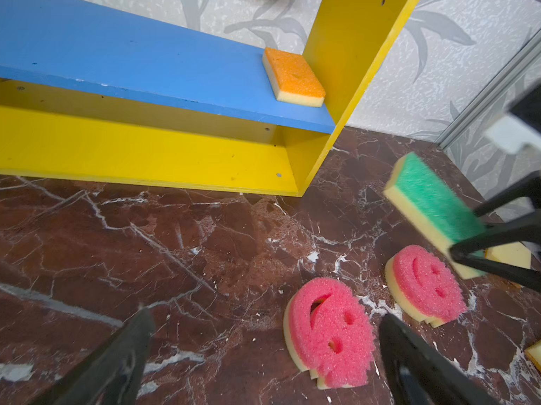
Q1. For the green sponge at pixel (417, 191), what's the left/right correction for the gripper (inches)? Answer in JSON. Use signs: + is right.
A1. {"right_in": 6.2}

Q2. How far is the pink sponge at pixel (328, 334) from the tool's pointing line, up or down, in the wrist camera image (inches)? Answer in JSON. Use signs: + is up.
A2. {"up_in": -6.1}

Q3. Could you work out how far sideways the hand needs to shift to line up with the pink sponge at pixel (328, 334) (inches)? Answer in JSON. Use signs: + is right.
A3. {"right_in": 2.9}

